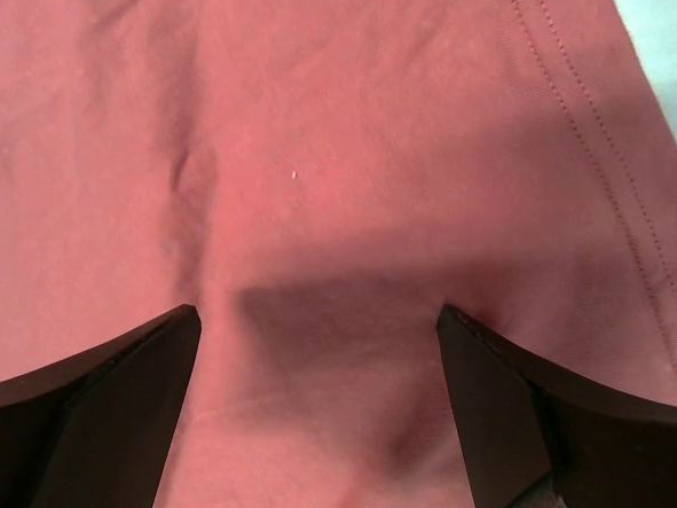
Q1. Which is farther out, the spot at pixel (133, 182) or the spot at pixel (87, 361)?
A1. The spot at pixel (133, 182) is deeper.

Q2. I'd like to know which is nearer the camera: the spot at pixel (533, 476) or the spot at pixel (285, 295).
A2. The spot at pixel (533, 476), by the look of it.

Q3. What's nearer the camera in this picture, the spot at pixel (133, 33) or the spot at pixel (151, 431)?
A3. The spot at pixel (151, 431) is nearer.

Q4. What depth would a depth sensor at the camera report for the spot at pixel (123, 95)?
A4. 16.1 cm or so.

